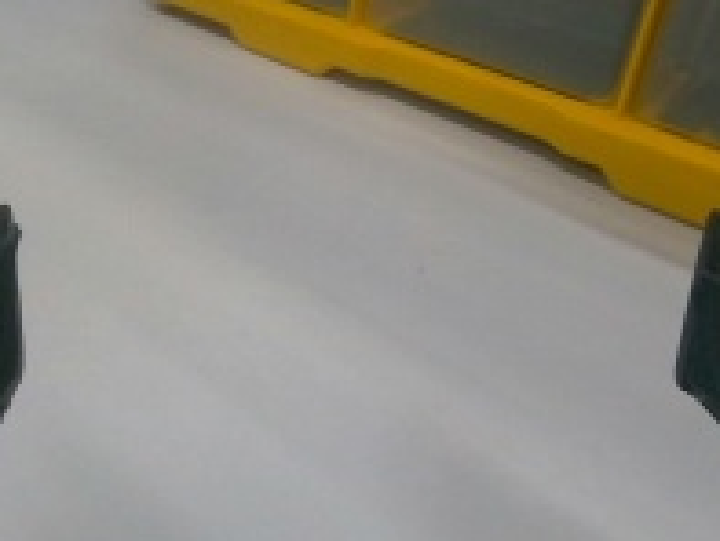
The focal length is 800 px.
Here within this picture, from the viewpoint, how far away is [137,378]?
20.5cm

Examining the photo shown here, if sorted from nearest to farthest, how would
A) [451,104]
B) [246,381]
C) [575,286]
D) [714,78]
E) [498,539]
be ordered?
[498,539] < [246,381] < [575,286] < [714,78] < [451,104]

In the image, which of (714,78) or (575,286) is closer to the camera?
(575,286)

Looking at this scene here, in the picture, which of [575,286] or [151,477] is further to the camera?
[575,286]

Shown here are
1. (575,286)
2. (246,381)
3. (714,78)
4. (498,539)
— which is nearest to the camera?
(498,539)

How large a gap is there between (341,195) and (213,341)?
8.6cm

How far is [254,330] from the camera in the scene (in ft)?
0.735

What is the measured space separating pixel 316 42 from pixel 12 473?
237mm

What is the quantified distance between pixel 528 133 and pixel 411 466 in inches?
6.49

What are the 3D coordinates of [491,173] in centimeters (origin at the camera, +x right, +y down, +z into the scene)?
(4.9, -3.7, 30.6)

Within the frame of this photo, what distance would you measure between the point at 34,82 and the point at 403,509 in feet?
0.819

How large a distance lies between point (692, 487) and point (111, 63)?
0.937ft

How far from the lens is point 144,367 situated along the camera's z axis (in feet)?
0.683

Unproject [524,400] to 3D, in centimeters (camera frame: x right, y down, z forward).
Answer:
(4.2, 3.3, 21.6)

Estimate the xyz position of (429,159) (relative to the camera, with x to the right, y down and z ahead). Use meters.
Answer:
(0.026, -0.044, 0.312)

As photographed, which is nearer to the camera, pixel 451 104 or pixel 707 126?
pixel 707 126

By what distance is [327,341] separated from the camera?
0.736 ft

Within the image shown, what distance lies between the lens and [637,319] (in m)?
0.248

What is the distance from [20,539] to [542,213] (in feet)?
0.651

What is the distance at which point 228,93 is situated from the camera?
13.35 inches

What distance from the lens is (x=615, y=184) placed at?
0.303m

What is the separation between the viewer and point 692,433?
0.213 meters

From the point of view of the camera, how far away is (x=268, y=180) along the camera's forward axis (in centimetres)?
28.7
